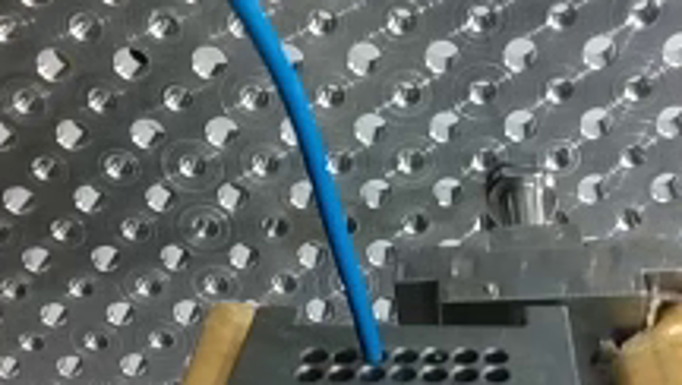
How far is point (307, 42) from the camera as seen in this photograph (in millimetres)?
244

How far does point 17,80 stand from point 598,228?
161mm

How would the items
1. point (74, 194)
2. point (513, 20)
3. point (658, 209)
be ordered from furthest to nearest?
point (74, 194) → point (658, 209) → point (513, 20)

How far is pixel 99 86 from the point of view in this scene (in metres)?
0.258

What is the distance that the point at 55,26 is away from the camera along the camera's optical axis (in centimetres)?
25.1

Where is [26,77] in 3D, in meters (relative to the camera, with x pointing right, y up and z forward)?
(-0.081, 0.030, 0.259)

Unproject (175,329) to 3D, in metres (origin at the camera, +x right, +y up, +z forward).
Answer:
(-0.050, -0.042, 0.296)

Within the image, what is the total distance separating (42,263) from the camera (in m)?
0.291

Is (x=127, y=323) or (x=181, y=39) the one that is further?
(x=127, y=323)

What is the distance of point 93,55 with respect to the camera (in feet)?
0.832

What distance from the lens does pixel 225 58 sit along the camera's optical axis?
0.249 metres

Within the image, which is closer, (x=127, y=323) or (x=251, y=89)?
(x=251, y=89)

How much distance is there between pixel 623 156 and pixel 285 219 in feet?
0.313

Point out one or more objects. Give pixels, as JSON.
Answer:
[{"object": "holder", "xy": [516, 263]}, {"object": "black connector", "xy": [405, 370]}]

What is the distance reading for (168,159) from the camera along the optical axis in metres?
0.266

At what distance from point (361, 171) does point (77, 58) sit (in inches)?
3.09

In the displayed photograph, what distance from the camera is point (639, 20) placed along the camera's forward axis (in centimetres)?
22.9
